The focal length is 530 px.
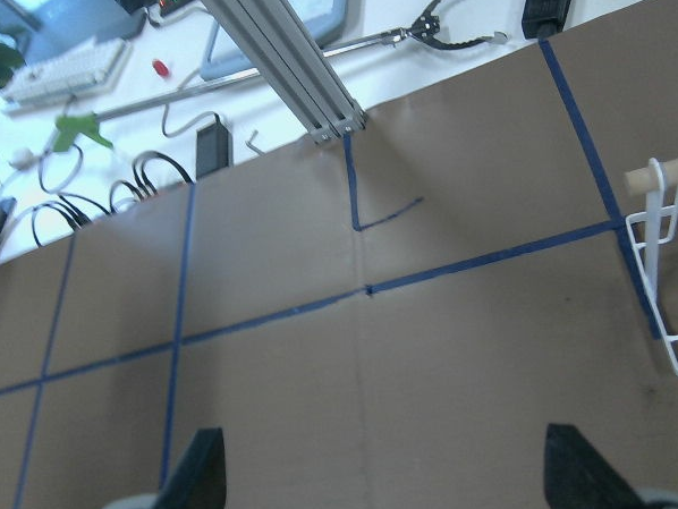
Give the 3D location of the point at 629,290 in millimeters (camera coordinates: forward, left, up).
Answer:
(420, -233, -29)

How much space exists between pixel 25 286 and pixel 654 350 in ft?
2.812

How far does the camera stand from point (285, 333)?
1.839 ft

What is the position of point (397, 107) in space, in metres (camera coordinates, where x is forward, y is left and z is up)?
(0.621, -0.069, 0.174)

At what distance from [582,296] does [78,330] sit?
0.634m

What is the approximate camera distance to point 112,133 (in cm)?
106.3

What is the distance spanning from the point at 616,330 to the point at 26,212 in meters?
1.090

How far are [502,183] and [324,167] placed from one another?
0.217m

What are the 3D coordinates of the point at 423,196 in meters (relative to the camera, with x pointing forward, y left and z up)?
(0.552, -0.089, 0.061)

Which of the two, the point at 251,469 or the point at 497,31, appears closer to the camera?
the point at 251,469

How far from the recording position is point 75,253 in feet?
2.660

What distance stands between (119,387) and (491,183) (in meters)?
0.493

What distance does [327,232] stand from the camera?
0.591 meters

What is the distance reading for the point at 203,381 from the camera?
0.586m

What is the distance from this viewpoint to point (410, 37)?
2.514ft

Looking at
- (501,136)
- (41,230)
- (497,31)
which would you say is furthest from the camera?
(41,230)

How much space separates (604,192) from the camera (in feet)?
1.520

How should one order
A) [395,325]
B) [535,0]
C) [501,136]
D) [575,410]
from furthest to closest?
[535,0] > [501,136] > [395,325] > [575,410]

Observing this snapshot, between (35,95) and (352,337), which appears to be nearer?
(352,337)

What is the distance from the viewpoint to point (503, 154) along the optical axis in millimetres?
527

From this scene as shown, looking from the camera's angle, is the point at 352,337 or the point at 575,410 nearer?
the point at 575,410

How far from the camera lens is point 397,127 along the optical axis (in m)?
0.608

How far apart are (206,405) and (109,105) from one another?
803 millimetres
